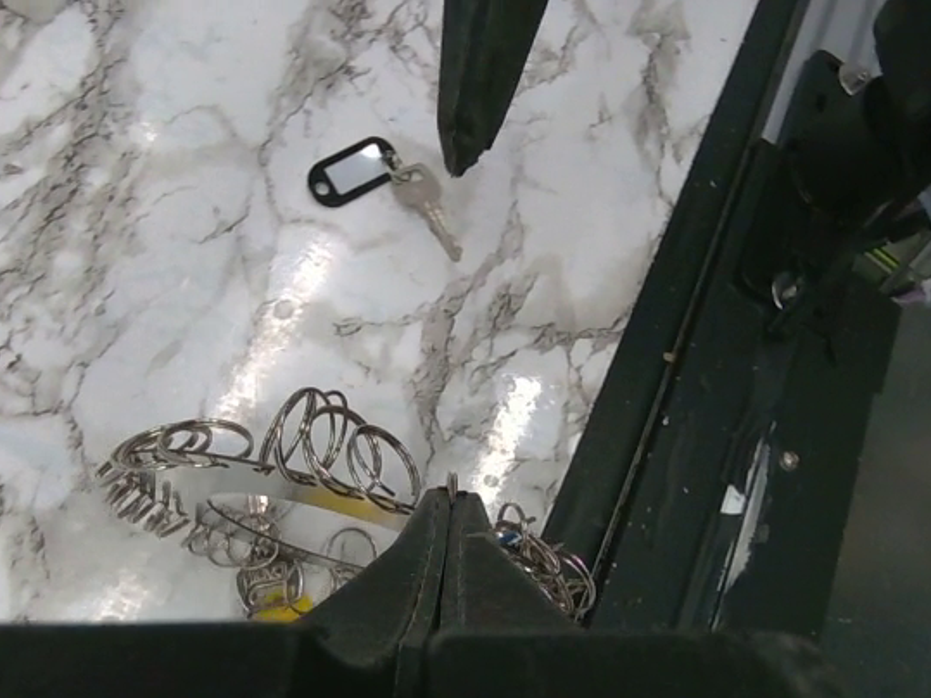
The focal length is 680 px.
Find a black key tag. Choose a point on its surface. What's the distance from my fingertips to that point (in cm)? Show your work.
Where the fingertips would meet: pixel (454, 506), depth ≈ 14.9 cm
Black key tag: pixel (358, 170), depth ≈ 32.8 cm
Ahead = object depth − fingertip depth = 32.8 − 14.9 = 17.9 cm
Right of the fingertips ≈ -5.4 cm
Down from the fingertips ≈ -14.1 cm
Straight-line distance = √(ahead² + right² + down²) = √(17.9² + (-5.4)² + (-14.1)²) = 23.4 cm
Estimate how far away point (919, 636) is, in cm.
37.0
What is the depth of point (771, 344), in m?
0.38
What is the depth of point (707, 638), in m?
0.03
